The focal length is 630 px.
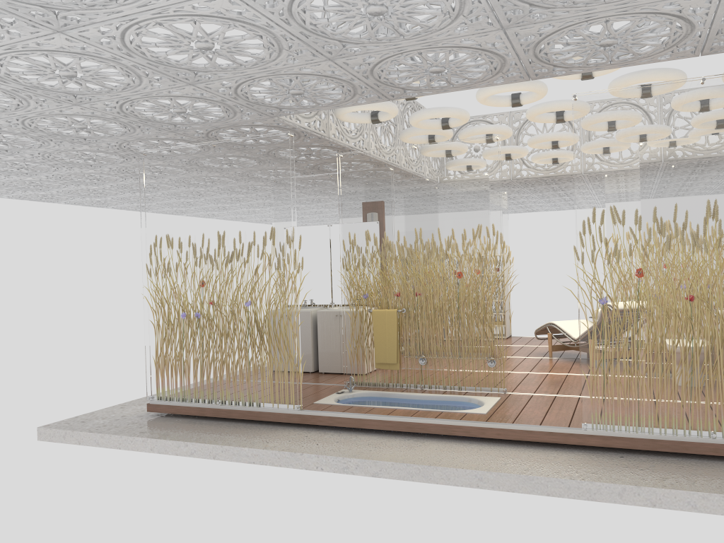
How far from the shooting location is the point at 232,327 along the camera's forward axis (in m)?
6.11

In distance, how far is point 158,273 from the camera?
6.46 metres

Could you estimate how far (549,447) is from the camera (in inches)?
197

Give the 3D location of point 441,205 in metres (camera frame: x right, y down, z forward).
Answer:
(0.83, -0.69, 6.56)

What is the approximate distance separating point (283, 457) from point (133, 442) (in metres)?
1.57

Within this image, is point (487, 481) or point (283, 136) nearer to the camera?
point (487, 481)

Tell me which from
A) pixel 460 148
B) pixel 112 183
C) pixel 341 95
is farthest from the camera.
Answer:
pixel 112 183

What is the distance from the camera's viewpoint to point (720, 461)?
4.53 metres

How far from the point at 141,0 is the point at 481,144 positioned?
12.6ft

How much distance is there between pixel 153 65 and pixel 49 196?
814 centimetres

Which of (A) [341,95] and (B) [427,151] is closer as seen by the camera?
(A) [341,95]

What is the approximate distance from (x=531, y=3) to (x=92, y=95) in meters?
3.51

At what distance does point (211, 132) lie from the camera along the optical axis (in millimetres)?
6601

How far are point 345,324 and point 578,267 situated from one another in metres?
2.92

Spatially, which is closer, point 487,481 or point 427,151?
point 487,481

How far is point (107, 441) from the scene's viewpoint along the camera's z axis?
19.3 ft

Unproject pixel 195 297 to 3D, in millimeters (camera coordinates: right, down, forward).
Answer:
(-1668, 259, 6281)

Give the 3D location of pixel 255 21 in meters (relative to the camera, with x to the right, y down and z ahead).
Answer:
(-0.63, -1.49, 3.73)

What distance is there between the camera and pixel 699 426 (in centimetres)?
454

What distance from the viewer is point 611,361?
4.77 meters

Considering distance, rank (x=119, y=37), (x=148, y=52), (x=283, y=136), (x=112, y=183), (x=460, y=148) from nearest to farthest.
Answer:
1. (x=119, y=37)
2. (x=148, y=52)
3. (x=283, y=136)
4. (x=460, y=148)
5. (x=112, y=183)

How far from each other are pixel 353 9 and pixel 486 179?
313cm

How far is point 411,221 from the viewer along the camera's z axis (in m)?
6.69
